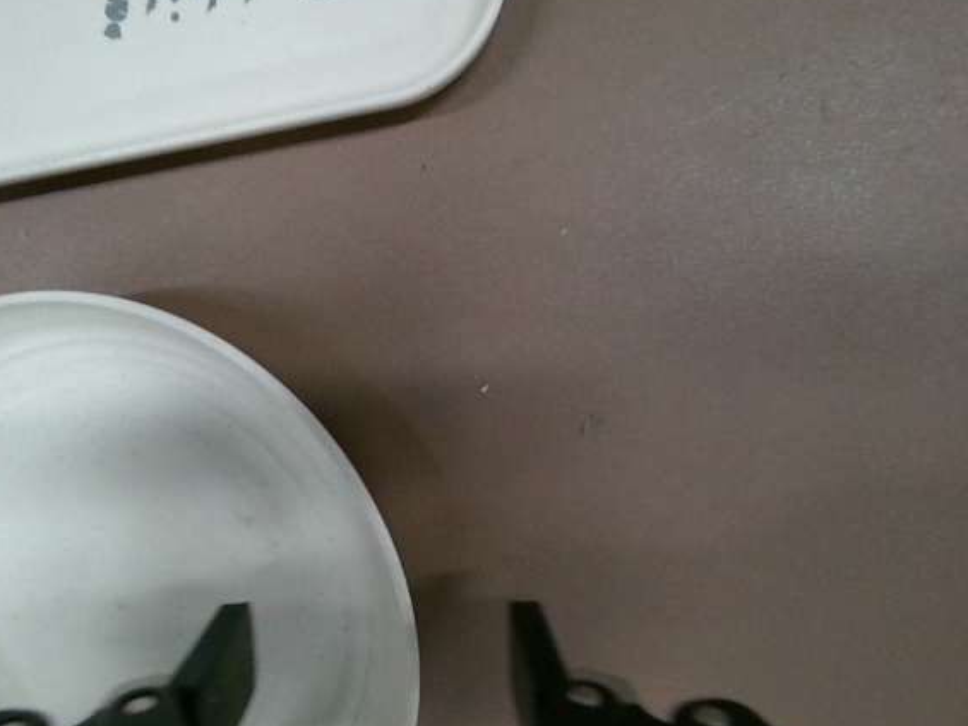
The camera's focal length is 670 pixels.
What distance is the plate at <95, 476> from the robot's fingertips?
From the end effector fingertips to the plate at <95, 476> it is 105 millimeters.

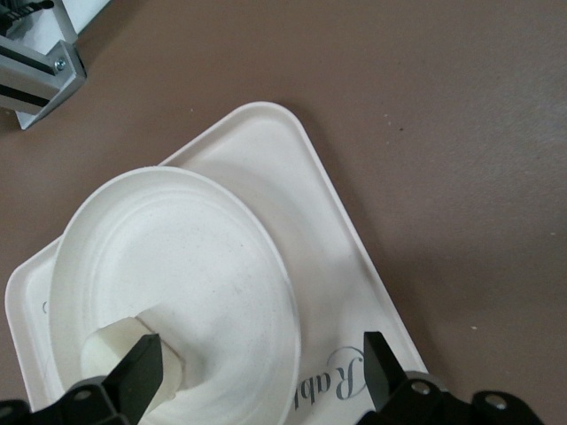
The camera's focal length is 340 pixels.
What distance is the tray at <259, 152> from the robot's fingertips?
From the end effector fingertips to the tray at <259, 152> it is 115 millimeters.

